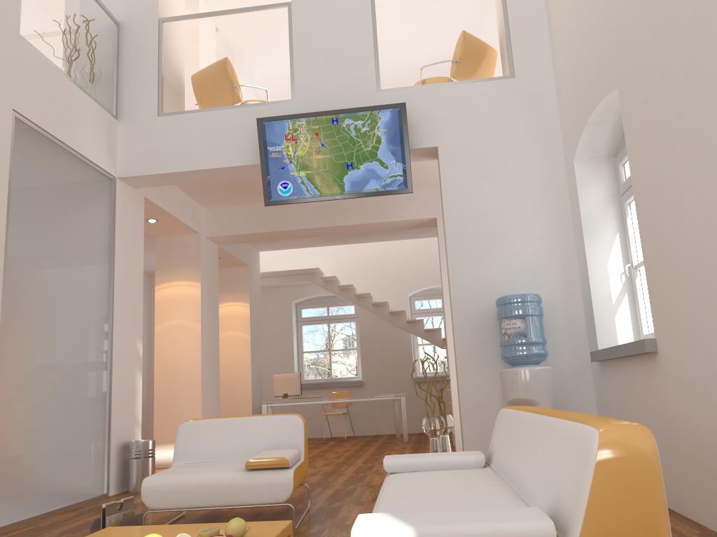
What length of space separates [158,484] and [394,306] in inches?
336

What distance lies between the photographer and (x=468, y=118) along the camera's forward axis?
580cm

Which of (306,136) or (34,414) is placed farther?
(306,136)

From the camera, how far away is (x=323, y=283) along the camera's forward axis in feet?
37.9

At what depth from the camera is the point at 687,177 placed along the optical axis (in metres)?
3.08

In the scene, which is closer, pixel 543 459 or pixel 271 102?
pixel 543 459

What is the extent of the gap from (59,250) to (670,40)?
15.1 ft

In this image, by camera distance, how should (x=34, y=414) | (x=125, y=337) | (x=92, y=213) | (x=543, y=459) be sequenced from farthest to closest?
(x=125, y=337), (x=92, y=213), (x=34, y=414), (x=543, y=459)

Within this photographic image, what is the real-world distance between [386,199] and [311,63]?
2590 mm

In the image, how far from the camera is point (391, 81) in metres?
5.99

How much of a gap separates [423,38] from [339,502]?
4.30 meters

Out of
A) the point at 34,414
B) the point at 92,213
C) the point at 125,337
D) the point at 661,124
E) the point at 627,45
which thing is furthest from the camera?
the point at 125,337

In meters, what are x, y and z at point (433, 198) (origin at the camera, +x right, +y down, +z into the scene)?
(1.00, -0.93, 8.23)

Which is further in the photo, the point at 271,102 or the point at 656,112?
the point at 271,102

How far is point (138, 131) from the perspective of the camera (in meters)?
6.19

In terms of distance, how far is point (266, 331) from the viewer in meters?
12.2

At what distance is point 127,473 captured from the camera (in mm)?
5741

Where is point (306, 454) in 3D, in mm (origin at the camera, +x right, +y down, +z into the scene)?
(-365, 1300, 4342)

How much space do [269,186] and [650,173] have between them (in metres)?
3.37

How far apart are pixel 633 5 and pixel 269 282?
8886mm

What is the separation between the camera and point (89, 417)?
17.5 ft

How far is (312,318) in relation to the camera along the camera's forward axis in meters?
12.5

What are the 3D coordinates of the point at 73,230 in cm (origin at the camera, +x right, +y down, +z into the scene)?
(-244, -33, 532)
